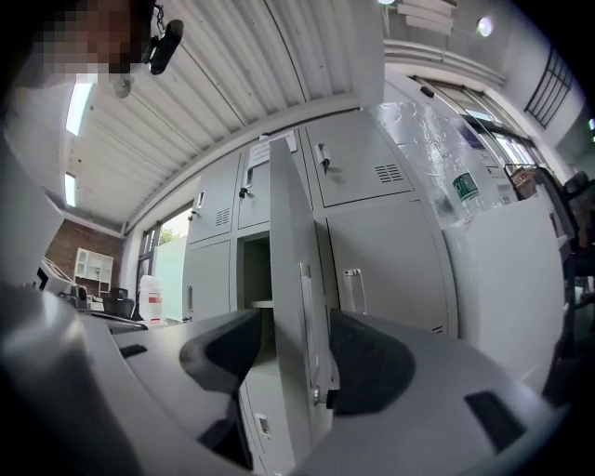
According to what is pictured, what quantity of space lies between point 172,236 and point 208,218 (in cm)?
225.0

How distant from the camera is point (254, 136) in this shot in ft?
4.154

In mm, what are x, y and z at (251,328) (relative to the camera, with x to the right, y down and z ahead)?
(-28, 56, 77)

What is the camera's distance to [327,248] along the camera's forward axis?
33.9 centimetres

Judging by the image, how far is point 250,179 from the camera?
1.650 ft

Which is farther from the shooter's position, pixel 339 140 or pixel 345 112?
pixel 345 112

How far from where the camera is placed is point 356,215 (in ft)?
1.114

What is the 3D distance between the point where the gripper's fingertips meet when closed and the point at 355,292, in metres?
0.236

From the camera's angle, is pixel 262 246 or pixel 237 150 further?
pixel 237 150

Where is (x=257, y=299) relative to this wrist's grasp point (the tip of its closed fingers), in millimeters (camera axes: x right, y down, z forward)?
(-135, 167, 372)

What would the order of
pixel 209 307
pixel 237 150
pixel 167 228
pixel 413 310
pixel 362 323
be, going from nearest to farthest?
pixel 362 323, pixel 413 310, pixel 209 307, pixel 237 150, pixel 167 228

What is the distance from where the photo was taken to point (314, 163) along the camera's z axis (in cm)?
43.1

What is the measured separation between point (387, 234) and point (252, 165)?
0.544 metres

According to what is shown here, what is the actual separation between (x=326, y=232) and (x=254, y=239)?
239 mm

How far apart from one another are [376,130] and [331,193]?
328 millimetres

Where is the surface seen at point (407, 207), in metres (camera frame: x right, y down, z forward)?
(0.282, -0.081, 0.300)

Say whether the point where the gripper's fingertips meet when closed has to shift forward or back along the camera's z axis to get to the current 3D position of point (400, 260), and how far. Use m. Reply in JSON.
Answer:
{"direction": "forward", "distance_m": 0.168}

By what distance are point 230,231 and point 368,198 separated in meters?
0.448

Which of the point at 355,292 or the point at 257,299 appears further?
the point at 257,299

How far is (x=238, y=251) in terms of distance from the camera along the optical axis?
17.12 inches

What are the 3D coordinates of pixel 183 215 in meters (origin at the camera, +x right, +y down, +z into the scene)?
(-1.886, -0.406, 1.948)

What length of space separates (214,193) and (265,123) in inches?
46.21

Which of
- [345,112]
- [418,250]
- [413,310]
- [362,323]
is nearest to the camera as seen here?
[362,323]

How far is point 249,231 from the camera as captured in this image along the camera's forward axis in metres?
0.433

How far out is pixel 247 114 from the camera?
3.815 feet

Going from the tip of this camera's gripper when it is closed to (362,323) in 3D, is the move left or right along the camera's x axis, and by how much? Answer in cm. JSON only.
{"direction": "right", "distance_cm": 4.4}

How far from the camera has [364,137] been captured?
0.400m
